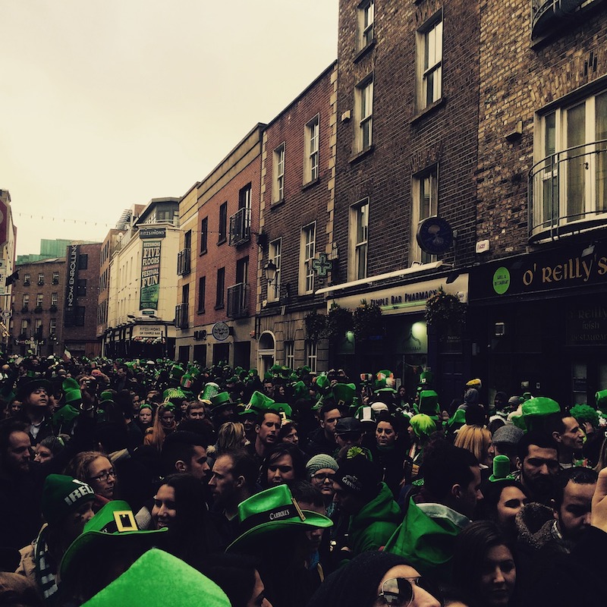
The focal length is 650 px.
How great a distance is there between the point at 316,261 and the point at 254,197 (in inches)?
310

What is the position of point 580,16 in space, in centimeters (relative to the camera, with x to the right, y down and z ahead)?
(452, -468, 1056)

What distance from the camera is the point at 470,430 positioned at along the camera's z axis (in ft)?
19.4

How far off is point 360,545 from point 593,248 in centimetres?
768

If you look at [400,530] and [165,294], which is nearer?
[400,530]

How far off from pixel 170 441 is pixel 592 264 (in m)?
7.54

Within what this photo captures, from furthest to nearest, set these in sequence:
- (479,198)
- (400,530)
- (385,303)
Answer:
1. (385,303)
2. (479,198)
3. (400,530)

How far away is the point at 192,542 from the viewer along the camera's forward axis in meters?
3.63

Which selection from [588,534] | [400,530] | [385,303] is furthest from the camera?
[385,303]

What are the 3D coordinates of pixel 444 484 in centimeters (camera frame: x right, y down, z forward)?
(89, 114, 409)

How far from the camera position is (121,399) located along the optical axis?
8406 mm

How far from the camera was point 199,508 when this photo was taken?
3.77m

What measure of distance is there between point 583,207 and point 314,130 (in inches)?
492

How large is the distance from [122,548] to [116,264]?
66.8m

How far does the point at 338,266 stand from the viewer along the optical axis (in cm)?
1845

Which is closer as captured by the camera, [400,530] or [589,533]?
[589,533]

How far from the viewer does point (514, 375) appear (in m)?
12.0

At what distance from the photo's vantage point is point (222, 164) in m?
30.7

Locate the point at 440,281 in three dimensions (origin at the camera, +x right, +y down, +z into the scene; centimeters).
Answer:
(291, -48, 1378)

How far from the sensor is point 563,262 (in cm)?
1059

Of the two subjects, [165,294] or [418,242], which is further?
[165,294]

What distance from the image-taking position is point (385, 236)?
16188 millimetres

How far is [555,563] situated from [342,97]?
18.4m
